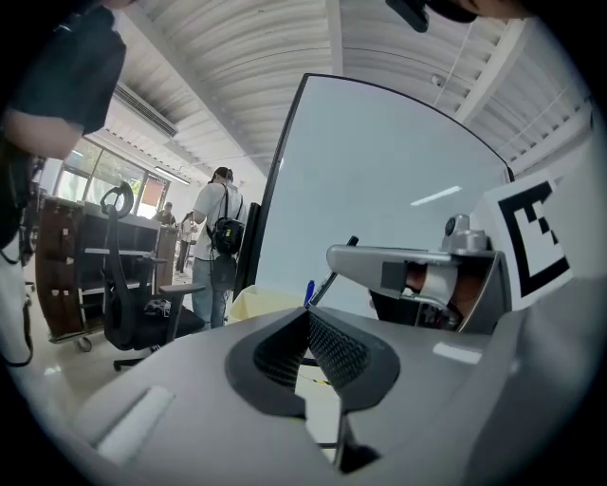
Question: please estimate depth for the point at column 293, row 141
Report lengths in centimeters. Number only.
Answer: 31.4

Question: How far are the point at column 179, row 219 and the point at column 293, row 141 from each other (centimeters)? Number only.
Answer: 474.5

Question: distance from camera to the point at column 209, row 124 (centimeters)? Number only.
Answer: 180.3

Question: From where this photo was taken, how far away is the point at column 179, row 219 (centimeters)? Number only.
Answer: 338.1

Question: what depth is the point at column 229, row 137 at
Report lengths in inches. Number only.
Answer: 76.9

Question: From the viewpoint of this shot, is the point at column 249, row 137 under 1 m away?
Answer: no

